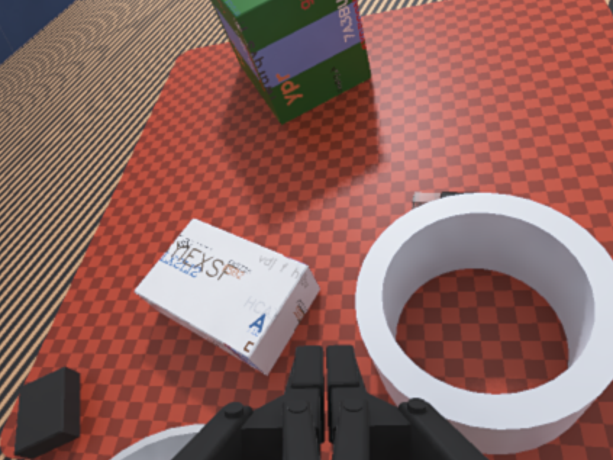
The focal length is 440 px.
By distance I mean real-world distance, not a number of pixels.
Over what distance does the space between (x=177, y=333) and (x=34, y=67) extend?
44.1 cm

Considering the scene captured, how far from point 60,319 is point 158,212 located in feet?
0.301

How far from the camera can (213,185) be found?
31.6cm

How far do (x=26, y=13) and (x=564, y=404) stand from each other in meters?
0.693

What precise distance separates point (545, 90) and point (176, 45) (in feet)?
1.163

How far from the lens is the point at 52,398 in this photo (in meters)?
0.234

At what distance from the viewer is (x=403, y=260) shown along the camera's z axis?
19.7cm

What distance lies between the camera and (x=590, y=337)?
0.146 meters

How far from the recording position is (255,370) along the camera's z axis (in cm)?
22.6

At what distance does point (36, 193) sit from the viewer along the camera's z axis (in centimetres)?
37.3

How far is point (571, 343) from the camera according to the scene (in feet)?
0.605

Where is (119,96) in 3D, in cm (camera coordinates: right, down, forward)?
(-18.0, -12.8, 42.9)

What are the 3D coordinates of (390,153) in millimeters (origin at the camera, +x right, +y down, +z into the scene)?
(55, -50, 286)

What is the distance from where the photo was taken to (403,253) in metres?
0.194
